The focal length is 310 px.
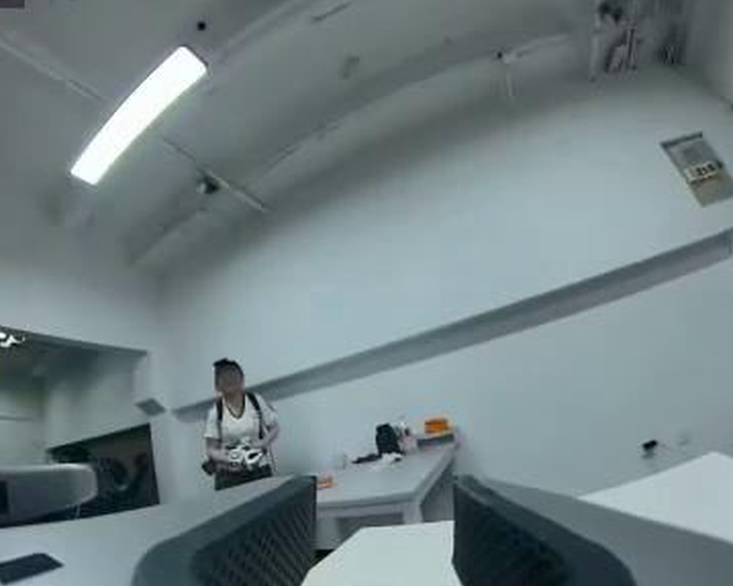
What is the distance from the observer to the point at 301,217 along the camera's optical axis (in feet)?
8.690

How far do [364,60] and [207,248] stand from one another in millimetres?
2346

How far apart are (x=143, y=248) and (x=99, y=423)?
2.799 m

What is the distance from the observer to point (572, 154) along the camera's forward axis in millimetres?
1842

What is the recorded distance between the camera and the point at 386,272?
217.9 centimetres

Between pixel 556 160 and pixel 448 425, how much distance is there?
1.946 m

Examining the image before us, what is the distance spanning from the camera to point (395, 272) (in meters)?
2.154

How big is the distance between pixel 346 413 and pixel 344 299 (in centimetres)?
83.9

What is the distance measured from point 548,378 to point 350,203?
193.0cm

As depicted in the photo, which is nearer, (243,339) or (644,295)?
(644,295)

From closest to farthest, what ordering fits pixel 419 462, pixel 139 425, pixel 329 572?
pixel 329 572
pixel 419 462
pixel 139 425

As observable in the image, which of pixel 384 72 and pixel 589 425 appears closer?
pixel 589 425

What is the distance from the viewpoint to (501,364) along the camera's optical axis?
1.795 m

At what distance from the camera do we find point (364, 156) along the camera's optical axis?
2.548 meters

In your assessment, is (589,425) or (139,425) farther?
(139,425)

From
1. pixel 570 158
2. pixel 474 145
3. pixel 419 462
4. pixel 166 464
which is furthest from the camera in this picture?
pixel 166 464

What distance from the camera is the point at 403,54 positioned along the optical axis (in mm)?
1976

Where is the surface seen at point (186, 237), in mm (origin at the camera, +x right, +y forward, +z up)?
(-1841, 2940, 591)

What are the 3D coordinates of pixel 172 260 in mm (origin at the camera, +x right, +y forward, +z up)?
(-2189, 3200, 401)

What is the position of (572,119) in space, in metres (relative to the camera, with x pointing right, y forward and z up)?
(1.506, 1.898, 1.325)

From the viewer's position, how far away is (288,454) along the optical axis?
2.232m

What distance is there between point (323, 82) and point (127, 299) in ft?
9.108

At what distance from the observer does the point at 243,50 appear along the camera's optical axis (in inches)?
64.23
